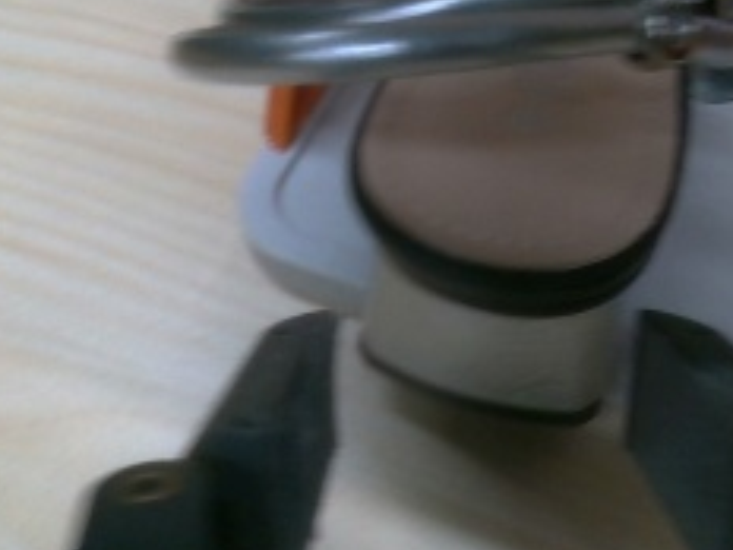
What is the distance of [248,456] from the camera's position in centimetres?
7.2

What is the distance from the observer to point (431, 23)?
116 mm

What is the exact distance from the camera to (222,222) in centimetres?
18.2

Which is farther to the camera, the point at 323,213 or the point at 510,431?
the point at 323,213

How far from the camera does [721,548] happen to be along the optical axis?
0.238 feet

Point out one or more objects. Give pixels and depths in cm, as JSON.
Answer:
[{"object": "silver sandal", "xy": [513, 175], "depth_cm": 12.4}]

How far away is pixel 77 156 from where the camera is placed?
20.0 cm

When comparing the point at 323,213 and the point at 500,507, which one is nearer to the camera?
the point at 500,507

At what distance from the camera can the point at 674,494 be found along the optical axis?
0.084m

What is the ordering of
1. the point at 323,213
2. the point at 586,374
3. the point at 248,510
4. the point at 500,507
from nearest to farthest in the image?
the point at 248,510
the point at 586,374
the point at 500,507
the point at 323,213

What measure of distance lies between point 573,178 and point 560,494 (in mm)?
65

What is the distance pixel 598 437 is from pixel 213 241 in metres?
0.105

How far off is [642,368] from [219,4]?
18.7 centimetres

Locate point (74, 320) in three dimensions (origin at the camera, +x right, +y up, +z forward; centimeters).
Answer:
(-7.0, -1.1, 17.1)

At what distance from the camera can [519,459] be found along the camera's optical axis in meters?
0.142

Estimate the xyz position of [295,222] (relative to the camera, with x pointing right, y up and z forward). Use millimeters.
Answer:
(-16, 12, 165)

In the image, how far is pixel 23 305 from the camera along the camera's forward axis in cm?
17.5

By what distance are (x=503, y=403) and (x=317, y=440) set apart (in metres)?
0.047
